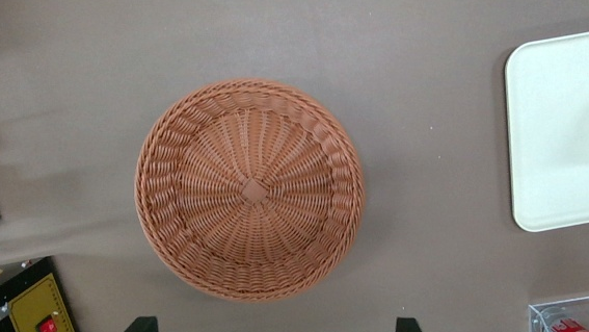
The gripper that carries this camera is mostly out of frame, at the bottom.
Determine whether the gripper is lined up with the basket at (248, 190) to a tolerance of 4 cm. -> No
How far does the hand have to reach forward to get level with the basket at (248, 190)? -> In the gripper's forward direction, the gap from the tips to the basket at (248, 190) measures 40.1 cm.
